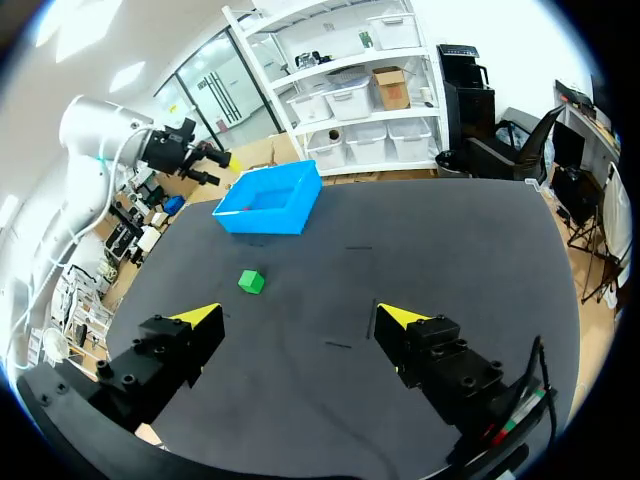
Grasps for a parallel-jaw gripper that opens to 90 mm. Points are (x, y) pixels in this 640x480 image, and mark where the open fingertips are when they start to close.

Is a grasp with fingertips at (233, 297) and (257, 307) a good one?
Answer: No

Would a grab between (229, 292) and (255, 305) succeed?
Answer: No

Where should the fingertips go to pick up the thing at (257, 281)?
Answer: [[238, 297], [269, 268]]

